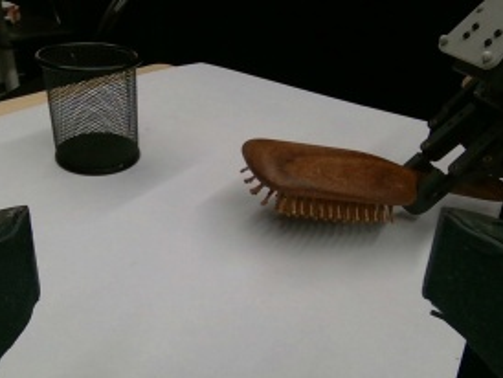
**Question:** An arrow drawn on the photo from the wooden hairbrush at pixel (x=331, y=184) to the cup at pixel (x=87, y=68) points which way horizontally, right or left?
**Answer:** Left

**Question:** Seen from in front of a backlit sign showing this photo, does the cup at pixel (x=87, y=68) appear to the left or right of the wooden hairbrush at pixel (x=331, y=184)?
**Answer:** Left

